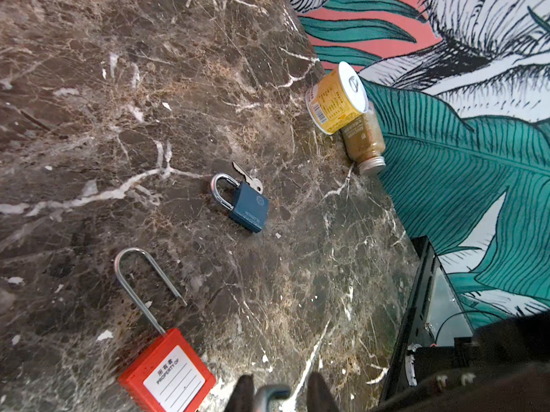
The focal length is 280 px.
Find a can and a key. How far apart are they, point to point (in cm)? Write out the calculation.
Can: at (337, 100), depth ≈ 39.5 cm
Key: at (253, 181), depth ≈ 30.0 cm
Difference across the image ≈ 16.4 cm
Depth difference = 39.5 − 30.0 = 9.5 cm
Distance = √(difference across the image² + depth difference²) = √(16.4² + 9.5²) = 19.0 cm
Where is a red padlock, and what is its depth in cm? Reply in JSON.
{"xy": [167, 379], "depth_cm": 17.1}
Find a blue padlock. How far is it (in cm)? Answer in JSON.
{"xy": [248, 209], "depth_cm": 26.4}
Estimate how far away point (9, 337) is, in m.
0.14
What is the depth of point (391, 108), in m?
0.56
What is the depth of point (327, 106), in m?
0.41
